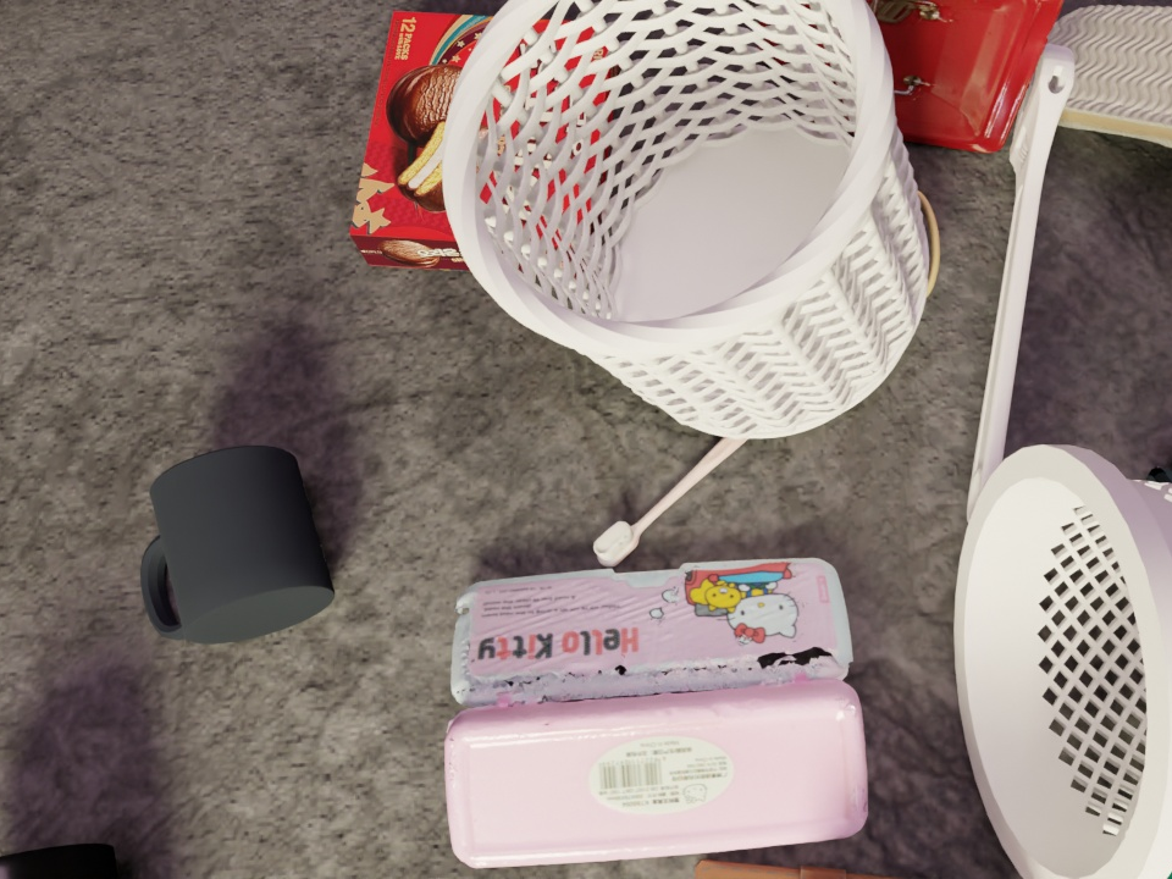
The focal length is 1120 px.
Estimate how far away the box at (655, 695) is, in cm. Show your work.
Endpoints: (445, 737), (866, 737)
Real size ~ 20.5 cm
Size in the image = 866 - 445 = 421 px
Depth = focal length * real size / size in the image = 1120 * 20.5 / 421 = 54.5 cm
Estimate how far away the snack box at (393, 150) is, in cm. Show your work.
Endpoints: (433, 13), (404, 268)
Real size ~ 15.2 cm
Size in the image = sqrt((433 - 404)**2 + (268 - 13)**2) = 257 px
Depth = focal length * real size / size in the image = 1120 * 15.2 / 257 = 66.2 cm
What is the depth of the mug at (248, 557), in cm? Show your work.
Endpoints: (237, 446), (237, 641)
Real size ~ 9.9 cm
Size in the image = 641 - 446 = 195 px
Depth = focal length * real size / size in the image = 1120 * 9.9 / 195 = 56.9 cm
